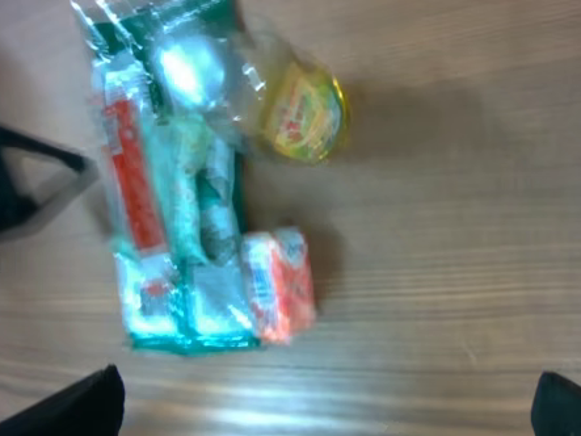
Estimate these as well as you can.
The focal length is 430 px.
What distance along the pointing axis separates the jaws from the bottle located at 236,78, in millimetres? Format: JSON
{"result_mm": 119}
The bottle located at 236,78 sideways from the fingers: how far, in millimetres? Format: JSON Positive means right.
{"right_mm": -39}
